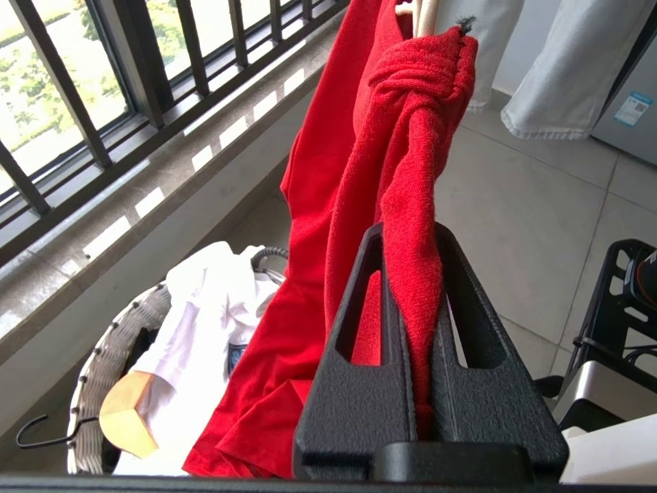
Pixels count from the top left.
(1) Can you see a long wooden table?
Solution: no
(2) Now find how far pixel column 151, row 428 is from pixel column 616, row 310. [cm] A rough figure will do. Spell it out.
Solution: sixty-two centimetres
